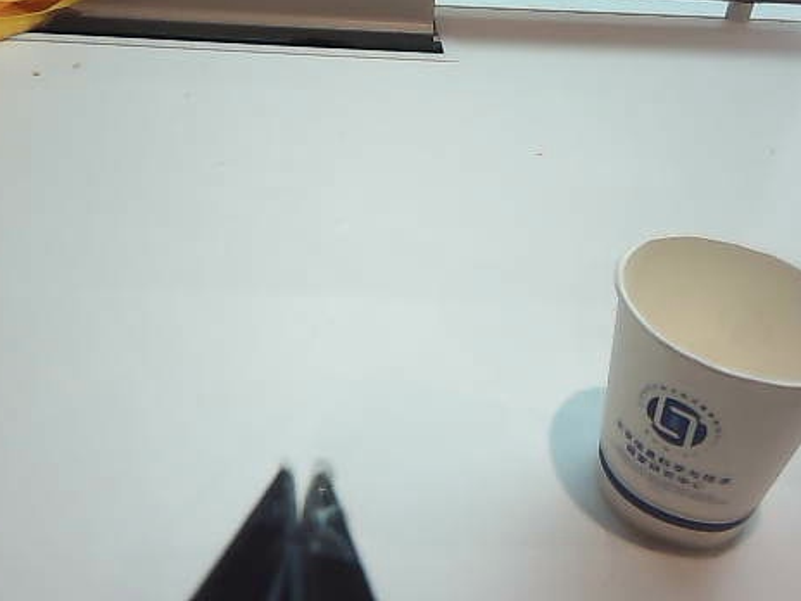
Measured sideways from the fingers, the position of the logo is 10 cm to the right.
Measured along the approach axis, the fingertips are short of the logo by 11 cm.
